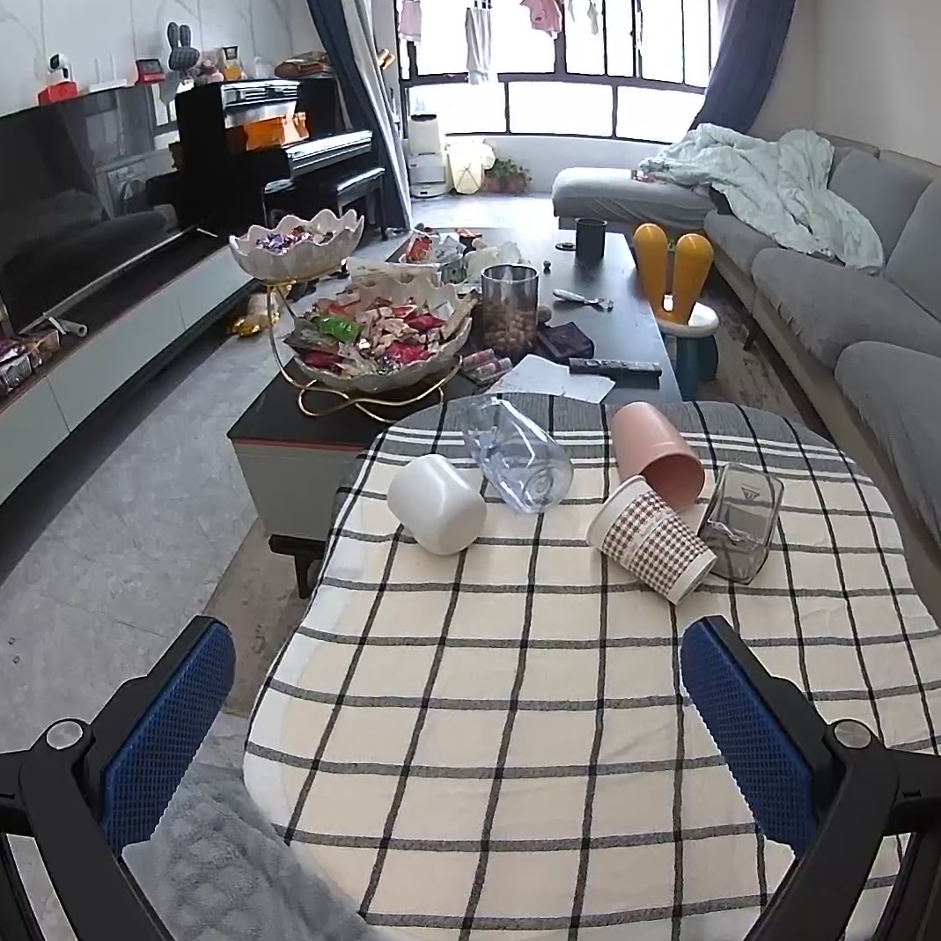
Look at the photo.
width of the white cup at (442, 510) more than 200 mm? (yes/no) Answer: No.
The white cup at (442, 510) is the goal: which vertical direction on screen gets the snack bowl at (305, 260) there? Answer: Down.
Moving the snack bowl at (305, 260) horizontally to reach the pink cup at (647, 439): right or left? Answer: Right.
